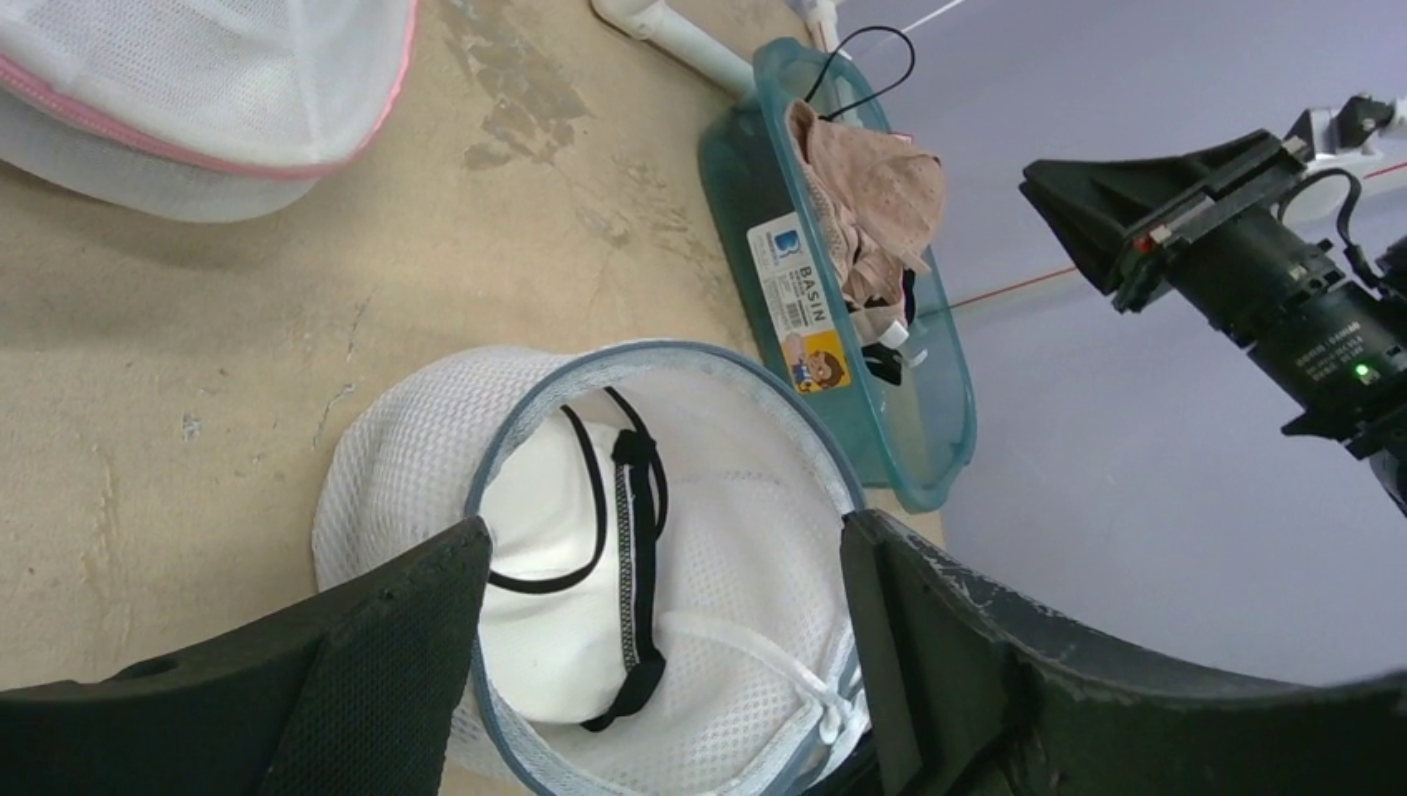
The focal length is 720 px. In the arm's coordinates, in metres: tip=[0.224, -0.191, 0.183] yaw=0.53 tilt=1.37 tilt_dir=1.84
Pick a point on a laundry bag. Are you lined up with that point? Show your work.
Laundry bag: at (696, 440)
Where the gripper would land if it went straight down: (291, 600)
Offset right in the image ≈ 0.111 m
Offset up in the image ≈ 0.073 m
Image right, in the arm's axes = (cos(yaw), sin(yaw)) = (cos(0.53), sin(0.53)) = (0.863, 0.506)
Image up, in the arm's axes = (-sin(yaw), cos(yaw)) = (-0.506, 0.863)
Move = offset right · image right + offset up · image up = 0.111 · (0.863, 0.506) + 0.073 · (-0.506, 0.863) = (0.059, 0.119) m
Goal = tip + move = (0.224, -0.191) + (0.059, 0.119) = (0.283, -0.072) m
Length of the move = √(0.059² + 0.119²) = 0.133 m
Lined up (within 0.02 m)? 0.133 ≥ 0.02, so no
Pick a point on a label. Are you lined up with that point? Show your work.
Label: at (793, 291)
Where the gripper would land if it went straight down: (291, 600)
Offset right in the image ≈ 0.260 m
Offset up in the image ≈ 0.238 m
Image right, in the arm's axes = (cos(yaw), sin(yaw)) = (cos(0.53), sin(0.53)) = (0.863, 0.506)
Image up, in the arm's axes = (-sin(yaw), cos(yaw)) = (-0.506, 0.863)
Move = offset right · image right + offset up · image up = 0.260 · (0.863, 0.506) + 0.238 · (-0.506, 0.863) = (0.104, 0.337) m
Goal = tip + move = (0.224, -0.191) + (0.104, 0.337) = (0.328, 0.146) m
Length of the move = √(0.104² + 0.337²) = 0.353 m
Lined up (within 0.02 m)? 0.353 ≥ 0.02, so no
